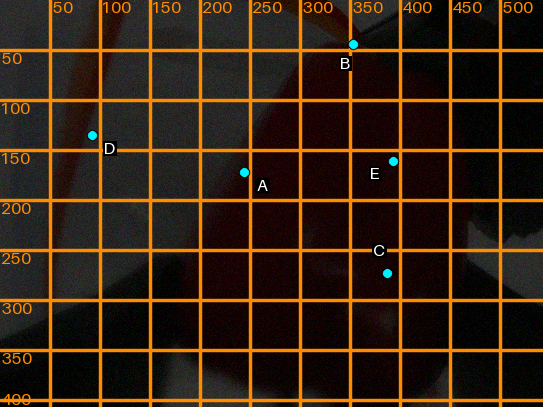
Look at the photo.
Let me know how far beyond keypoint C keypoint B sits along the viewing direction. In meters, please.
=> About 0.023m further away.
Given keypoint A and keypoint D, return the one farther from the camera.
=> Looks like keypoint D.
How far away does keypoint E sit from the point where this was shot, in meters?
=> Looks like 0.115m.
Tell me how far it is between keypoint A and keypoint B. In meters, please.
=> approx 0.044m
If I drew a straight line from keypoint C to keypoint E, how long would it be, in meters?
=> About 0.025m.
